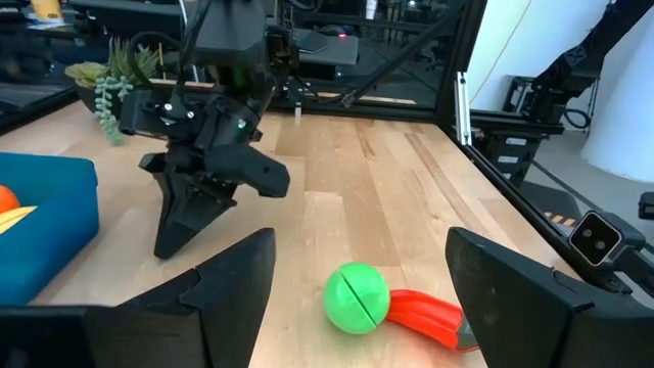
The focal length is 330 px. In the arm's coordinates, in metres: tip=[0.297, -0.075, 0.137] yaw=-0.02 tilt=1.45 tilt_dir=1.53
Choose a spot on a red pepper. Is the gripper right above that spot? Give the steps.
Red pepper: at (430, 317)
Spot straight below the gripper: below the image
Error right in the image ≈ 0.077 m
Error up in the image ≈ 0.079 m
Image right, in the arm's axes = (cos(yaw), sin(yaw)) = (cos(-0.02), sin(-0.02)) = (1.000, -0.020)
Image up, in the arm's axes = (-sin(yaw), cos(yaw)) = (0.020, 1.000)
Move = error right · image right + error up · image up = 0.077 · (1.000, -0.020) + 0.079 · (0.020, 1.000) = (0.079, 0.077) m
New position = tip + move = (0.297, -0.075) + (0.079, 0.077) = (0.376, 0.002) m
Length of the move = √(0.079² + 0.077²) = 0.110 m
Lined up (within 0.02 m)? 0.110 ≥ 0.02, so no
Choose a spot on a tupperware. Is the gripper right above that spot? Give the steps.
Tupperware: at (46, 221)
Spot straight below the gripper: below the image
Error right in the image ≈ -0.209 m
Error up in the image ≈ 0.114 m
Image right, in the arm's axes = (cos(yaw), sin(yaw)) = (cos(-0.02), sin(-0.02)) = (1.000, -0.020)
Image up, in the arm's axes = (-sin(yaw), cos(yaw)) = (0.020, 1.000)
Move = error right · image right + error up · image up = -0.209 · (1.000, -0.020) + 0.114 · (0.020, 1.000) = (-0.207, 0.118) m
New position = tip + move = (0.297, -0.075) + (-0.207, 0.118) = (0.090, 0.043) m
Length of the move = √((-0.207)² + 0.118²) = 0.238 m
Lined up (within 0.02 m)? 0.238 ≥ 0.02, so no
